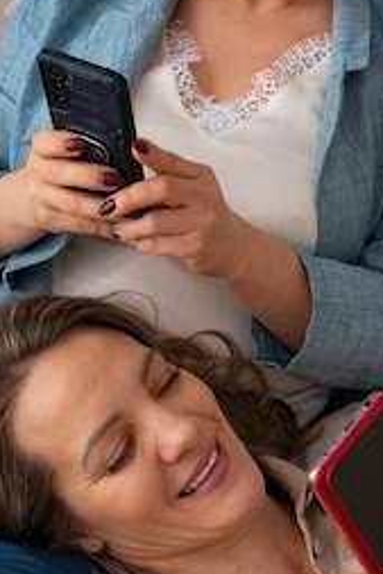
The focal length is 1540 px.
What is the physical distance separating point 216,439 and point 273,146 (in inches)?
15.7

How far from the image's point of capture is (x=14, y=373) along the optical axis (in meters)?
1.33

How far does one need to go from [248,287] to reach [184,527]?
280mm

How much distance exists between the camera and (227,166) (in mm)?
1592

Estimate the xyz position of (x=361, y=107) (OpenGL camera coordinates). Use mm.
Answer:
(175, 185, -1581)

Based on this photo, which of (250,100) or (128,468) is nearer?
(128,468)

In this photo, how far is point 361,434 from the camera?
1.09 meters

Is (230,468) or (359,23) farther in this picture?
(359,23)

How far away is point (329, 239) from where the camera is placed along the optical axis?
5.19ft

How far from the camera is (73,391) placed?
1.30m

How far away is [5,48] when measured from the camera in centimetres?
172

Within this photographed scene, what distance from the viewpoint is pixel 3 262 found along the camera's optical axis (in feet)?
5.39

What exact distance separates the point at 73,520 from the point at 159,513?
82mm

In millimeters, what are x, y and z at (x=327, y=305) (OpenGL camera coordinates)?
(132, -17, -1493)

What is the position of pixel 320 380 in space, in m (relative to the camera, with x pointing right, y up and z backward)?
(0.13, -0.09, -1.55)

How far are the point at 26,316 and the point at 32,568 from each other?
22cm

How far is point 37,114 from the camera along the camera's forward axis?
5.45ft

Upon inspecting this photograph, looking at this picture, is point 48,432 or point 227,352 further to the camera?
point 227,352

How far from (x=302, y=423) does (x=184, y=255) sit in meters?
0.27

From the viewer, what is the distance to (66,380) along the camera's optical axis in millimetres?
1302

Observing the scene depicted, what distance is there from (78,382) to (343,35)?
516 millimetres
